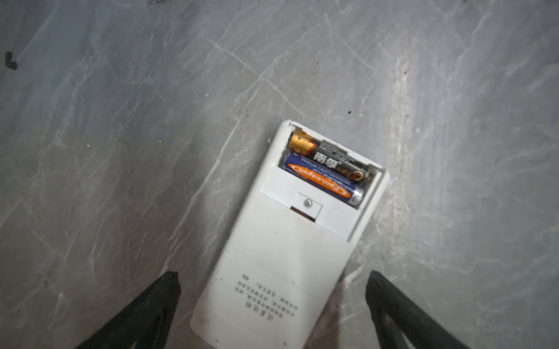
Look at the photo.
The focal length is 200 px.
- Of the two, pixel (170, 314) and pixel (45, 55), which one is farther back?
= pixel (45, 55)
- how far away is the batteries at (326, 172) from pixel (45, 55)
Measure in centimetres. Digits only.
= 20.1
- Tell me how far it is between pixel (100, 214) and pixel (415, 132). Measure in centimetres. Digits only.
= 20.1
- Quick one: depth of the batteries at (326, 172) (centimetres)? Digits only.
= 10.1
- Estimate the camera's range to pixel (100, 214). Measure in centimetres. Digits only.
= 13.2
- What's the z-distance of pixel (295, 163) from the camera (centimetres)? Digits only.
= 10.2
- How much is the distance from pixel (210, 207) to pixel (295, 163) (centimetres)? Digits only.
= 6.0
